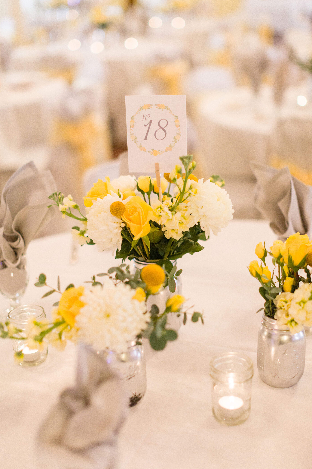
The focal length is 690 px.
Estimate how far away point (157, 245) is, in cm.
119.8
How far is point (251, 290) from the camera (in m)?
1.522
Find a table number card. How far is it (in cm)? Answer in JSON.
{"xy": [155, 132], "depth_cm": 118.8}
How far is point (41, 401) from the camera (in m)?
1.175
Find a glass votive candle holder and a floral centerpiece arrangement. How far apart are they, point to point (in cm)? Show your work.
Glass votive candle holder: pixel (231, 387), depth ≈ 108.5 cm
Floral centerpiece arrangement: pixel (149, 218), depth ≈ 111.2 cm
Difference in the image plane ≈ 29.7 cm
Depth difference = 111.2 − 108.5 = 2.7 cm
Total distance = √(difference in the image plane² + depth difference²) = √(29.7² + 2.7²) = 29.8 cm
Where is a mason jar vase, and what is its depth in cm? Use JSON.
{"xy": [280, 354], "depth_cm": 113.5}
